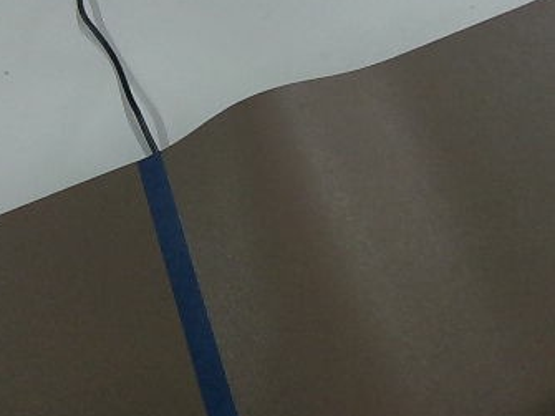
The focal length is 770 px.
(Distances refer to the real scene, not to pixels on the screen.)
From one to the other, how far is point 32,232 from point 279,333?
0.108 meters

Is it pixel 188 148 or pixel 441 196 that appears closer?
pixel 441 196

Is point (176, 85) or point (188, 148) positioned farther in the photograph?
point (176, 85)

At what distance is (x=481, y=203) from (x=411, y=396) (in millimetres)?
71

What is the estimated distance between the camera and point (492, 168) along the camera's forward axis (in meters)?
0.271

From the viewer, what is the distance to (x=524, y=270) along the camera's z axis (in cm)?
25.4

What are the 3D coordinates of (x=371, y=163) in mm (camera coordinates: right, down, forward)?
(35, -16, 282)

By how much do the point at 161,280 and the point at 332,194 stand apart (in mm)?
69

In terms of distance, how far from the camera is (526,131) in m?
0.275

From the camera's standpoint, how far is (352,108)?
0.293 m

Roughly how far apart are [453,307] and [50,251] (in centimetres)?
15.1

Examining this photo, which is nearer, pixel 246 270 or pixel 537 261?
pixel 537 261

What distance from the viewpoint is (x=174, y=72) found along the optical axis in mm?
454

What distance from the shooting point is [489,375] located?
9.56 inches

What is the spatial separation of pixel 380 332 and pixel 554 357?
0.055 meters

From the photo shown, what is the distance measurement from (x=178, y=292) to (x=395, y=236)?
80 mm

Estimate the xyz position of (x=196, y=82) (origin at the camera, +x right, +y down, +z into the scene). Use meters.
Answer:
(-0.047, -0.073, 0.448)

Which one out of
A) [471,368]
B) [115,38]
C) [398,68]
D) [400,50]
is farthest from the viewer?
[115,38]

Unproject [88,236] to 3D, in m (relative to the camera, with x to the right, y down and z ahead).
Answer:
(-0.071, 0.011, 0.296)

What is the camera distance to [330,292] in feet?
0.870

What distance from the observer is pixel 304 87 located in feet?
0.982

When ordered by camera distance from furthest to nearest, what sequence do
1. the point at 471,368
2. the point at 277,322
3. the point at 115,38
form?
the point at 115,38, the point at 277,322, the point at 471,368

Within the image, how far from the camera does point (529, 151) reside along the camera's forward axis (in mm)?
271
